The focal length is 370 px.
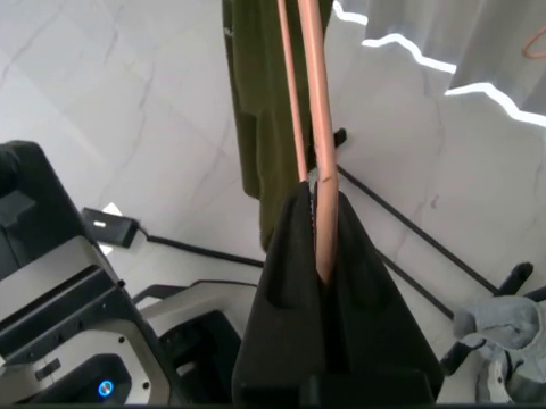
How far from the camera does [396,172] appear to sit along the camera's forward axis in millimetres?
1238

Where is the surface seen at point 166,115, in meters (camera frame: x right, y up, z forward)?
(-0.433, 0.364, 1.505)

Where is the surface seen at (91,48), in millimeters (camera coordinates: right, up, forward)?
(-863, 745, 1749)

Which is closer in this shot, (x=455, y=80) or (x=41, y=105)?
(x=455, y=80)

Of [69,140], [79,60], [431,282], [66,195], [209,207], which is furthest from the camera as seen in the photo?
[79,60]

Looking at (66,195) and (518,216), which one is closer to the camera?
(66,195)

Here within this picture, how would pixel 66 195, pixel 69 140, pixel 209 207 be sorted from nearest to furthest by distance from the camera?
pixel 66 195 → pixel 209 207 → pixel 69 140

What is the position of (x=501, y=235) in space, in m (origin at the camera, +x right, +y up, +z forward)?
(0.692, -0.095, 1.090)

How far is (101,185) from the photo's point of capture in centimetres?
135.9

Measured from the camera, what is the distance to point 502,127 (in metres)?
1.25

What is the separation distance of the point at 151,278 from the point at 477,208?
104.8 centimetres

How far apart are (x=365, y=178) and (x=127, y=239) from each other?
31.98 inches

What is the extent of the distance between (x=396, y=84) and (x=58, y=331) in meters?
1.36

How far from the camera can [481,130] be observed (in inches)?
49.63

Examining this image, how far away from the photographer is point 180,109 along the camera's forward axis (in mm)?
1509

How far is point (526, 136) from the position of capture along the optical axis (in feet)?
4.02

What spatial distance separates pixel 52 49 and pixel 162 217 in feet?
3.79

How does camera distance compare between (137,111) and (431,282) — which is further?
(137,111)

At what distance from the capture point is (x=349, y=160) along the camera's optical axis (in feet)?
4.21

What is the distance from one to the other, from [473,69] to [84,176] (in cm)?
146.7

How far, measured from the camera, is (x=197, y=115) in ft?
4.87

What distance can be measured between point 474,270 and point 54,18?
7.333ft

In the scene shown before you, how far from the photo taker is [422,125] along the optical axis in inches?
51.33
